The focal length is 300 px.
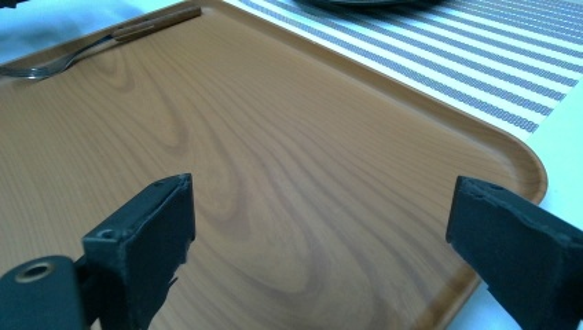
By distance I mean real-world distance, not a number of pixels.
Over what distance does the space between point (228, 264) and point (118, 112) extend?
0.530 ft

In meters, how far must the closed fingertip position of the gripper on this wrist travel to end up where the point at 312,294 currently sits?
0.054

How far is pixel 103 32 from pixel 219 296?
30.8 centimetres

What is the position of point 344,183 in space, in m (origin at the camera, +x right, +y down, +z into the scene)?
(0.030, 0.011, 0.169)

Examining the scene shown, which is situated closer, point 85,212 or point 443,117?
point 85,212

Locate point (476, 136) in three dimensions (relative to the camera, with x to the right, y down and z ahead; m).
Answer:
(0.113, -0.017, 0.181)

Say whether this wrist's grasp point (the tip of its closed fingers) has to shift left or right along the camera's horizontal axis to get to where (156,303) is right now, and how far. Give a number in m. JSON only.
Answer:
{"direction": "left", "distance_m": 0.041}

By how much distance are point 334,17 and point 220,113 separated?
0.183 meters

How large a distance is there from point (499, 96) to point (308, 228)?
17.5cm

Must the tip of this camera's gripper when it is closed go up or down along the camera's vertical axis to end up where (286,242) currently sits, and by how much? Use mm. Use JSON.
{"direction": "down", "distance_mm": 32}

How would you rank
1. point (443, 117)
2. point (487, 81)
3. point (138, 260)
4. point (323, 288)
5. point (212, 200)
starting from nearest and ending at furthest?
point (138, 260)
point (323, 288)
point (212, 200)
point (443, 117)
point (487, 81)

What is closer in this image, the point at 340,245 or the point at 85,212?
the point at 340,245

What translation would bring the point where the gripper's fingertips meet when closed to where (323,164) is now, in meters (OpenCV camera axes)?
(0.011, -0.007, 0.067)

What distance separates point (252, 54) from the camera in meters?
0.271

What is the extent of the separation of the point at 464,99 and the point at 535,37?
12.3 centimetres

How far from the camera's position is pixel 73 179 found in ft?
0.615

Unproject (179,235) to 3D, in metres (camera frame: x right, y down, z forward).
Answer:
(-0.031, 0.020, 0.083)

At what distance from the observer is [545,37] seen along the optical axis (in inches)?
10.33

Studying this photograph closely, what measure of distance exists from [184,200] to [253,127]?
12.5cm

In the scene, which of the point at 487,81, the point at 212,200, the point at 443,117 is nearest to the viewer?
the point at 212,200

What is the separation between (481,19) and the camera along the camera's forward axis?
0.957ft

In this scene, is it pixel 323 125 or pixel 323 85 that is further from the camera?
pixel 323 85

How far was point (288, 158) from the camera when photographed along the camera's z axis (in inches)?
7.26

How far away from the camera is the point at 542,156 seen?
17.6 centimetres

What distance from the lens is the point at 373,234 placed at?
0.483ft

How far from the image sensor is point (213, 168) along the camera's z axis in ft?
0.604

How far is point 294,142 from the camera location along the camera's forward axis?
19.4cm
